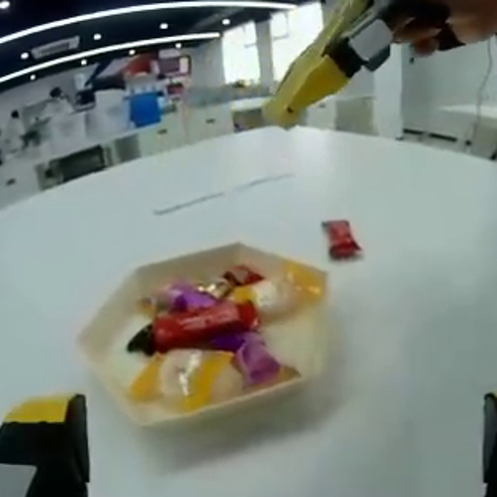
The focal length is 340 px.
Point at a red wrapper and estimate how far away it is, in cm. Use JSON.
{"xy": [174, 330], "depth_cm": 24.5}
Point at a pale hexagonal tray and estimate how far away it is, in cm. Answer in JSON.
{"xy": [296, 337], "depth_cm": 26.6}
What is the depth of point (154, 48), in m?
5.28
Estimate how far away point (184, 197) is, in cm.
61.8
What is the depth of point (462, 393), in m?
0.20
